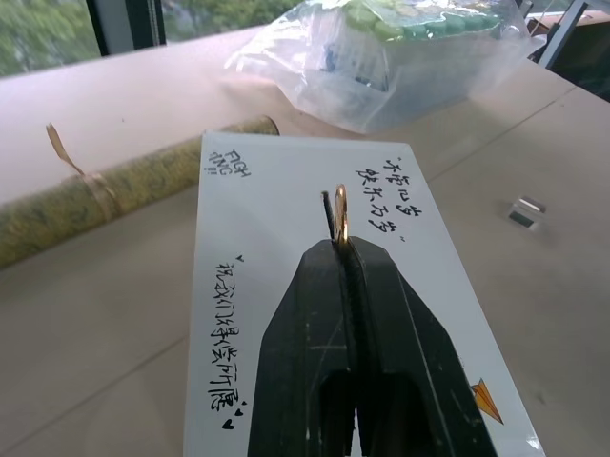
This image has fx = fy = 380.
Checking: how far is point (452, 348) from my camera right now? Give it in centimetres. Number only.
6.3

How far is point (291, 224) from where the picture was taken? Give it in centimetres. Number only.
17.3

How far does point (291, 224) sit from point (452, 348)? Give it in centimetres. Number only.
11.7

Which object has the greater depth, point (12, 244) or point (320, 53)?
point (320, 53)

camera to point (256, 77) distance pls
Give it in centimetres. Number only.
48.1

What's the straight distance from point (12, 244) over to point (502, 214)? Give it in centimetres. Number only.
45.2

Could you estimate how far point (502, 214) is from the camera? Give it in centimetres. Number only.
41.4

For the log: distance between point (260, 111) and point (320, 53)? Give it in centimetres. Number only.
9.5

